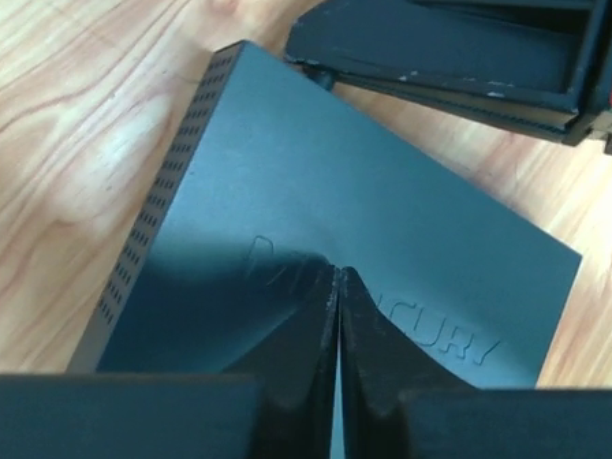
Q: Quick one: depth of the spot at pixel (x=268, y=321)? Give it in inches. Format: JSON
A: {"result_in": 5.6}
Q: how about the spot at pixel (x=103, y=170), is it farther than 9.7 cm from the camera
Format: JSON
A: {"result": true}
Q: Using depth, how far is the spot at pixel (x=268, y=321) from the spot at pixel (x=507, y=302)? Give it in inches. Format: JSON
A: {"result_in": 3.7}
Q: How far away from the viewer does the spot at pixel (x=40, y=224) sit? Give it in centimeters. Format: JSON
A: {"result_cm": 13.9}
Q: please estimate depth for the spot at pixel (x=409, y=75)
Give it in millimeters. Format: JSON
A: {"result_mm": 132}
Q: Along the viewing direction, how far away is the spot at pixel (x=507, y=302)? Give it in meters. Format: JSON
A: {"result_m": 0.188}
